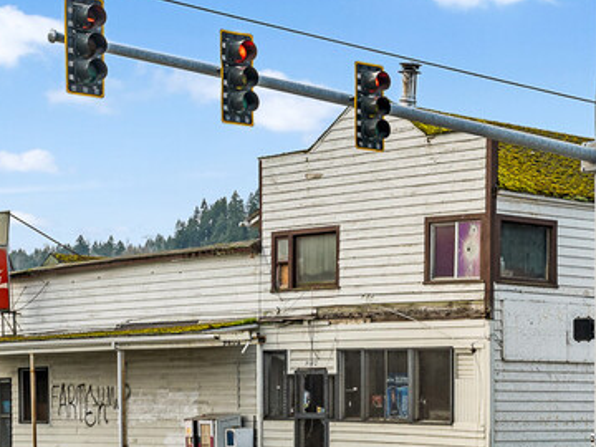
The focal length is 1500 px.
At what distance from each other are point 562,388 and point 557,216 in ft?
10.9

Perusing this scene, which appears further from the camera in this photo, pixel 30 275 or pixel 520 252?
pixel 30 275

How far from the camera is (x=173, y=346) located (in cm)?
3303

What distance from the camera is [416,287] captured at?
2928 cm

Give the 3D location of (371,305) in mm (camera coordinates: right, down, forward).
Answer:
(1482, 1641, 30197)

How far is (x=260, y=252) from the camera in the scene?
108 feet

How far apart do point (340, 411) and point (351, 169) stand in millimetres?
4921

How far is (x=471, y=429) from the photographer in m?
27.8

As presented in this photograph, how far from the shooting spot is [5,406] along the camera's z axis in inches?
1575

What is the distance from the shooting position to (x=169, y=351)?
1365 inches

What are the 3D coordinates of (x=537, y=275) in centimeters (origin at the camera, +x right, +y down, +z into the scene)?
(461, 101, 2879)

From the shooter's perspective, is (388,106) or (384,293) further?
(384,293)

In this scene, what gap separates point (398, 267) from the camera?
29.7 meters

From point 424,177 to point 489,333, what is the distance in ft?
11.8

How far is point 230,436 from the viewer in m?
32.0

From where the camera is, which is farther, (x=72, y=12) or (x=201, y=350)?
(x=201, y=350)

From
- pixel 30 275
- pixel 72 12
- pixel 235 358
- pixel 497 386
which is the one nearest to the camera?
pixel 72 12

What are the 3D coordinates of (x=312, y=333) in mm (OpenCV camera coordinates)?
(299, 2257, 31080)

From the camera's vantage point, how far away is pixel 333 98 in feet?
66.7

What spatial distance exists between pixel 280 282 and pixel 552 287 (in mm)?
6393

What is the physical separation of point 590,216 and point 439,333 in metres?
3.97

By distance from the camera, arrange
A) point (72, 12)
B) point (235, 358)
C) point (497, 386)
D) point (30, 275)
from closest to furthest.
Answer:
point (72, 12)
point (497, 386)
point (235, 358)
point (30, 275)

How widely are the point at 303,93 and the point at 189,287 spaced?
1528cm
